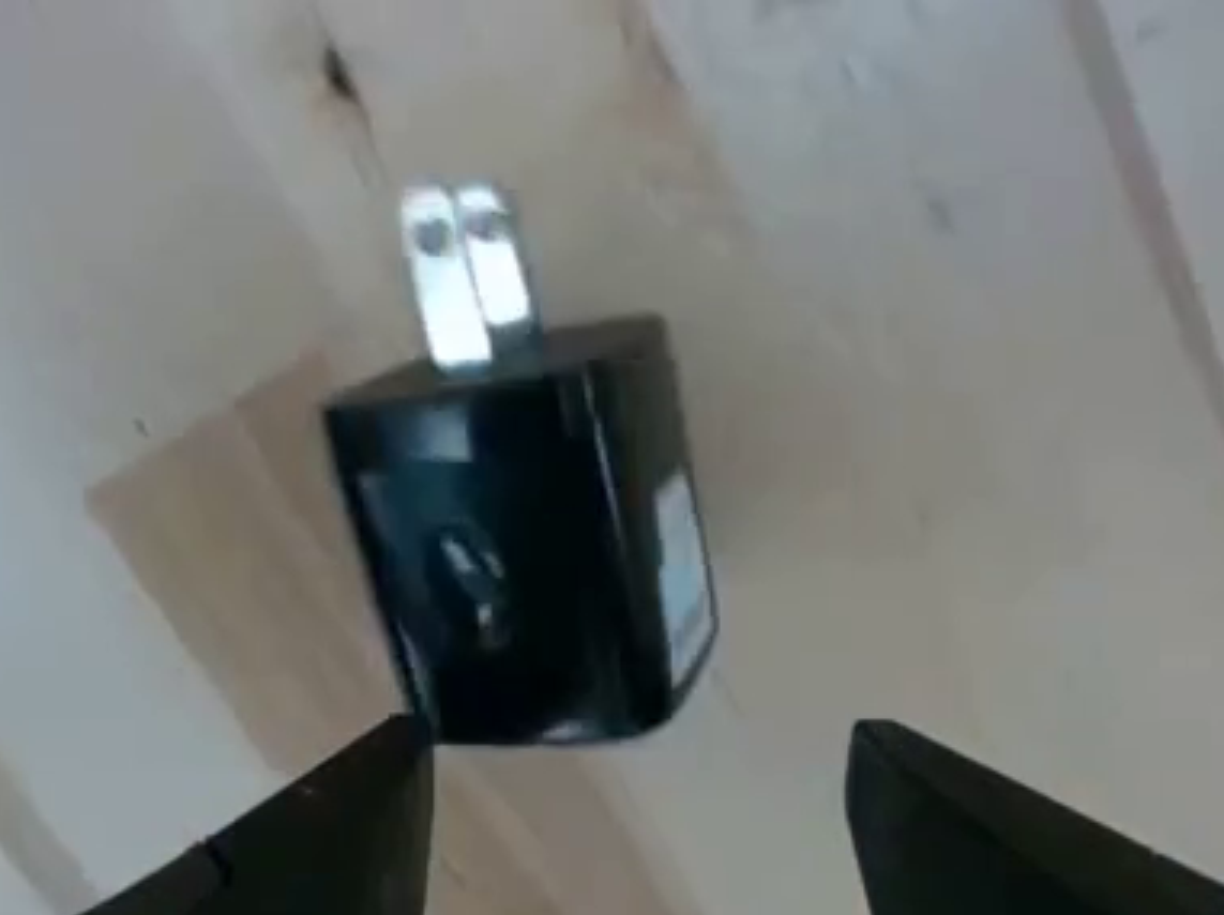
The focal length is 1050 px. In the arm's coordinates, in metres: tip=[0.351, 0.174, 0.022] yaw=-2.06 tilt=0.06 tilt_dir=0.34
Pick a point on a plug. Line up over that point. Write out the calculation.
Plug: pixel (528, 563)
Going straight down, the gripper lands at: (645, 746)
Error right in the picture: about -0.013 m
Error up in the picture: about 0.019 m
Picture right, in the arm's axes = (cos(yaw), sin(yaw)) = (cos(-2.06), sin(-2.06)) = (-0.470, -0.883)
Picture up, in the arm's axes = (-sin(yaw), cos(yaw)) = (0.883, -0.470)
Move = error right * picture right + error up * picture up = -0.013 * (-0.470, -0.883) + 0.019 * (0.883, -0.470) = (0.023, 0.003) m
Target = tip + move = (0.351, 0.174) + (0.023, 0.003) = (0.374, 0.177) m
Distance to move = sqrt(0.023^2 + 0.003^2) = 0.023 m
Already lined up (within 0.02 m)? 0.023 >= 0.02, so no
